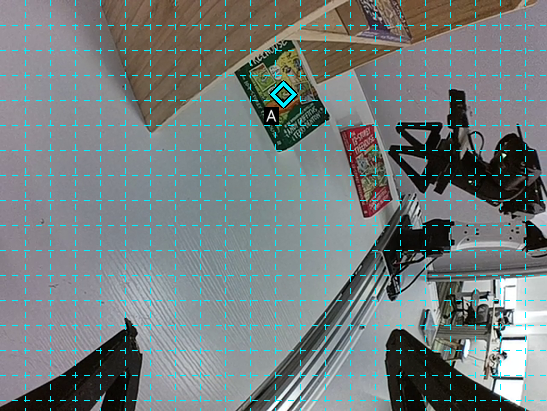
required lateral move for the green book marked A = Right.
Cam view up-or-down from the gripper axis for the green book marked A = Up.
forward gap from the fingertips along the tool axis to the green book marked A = 42cm.
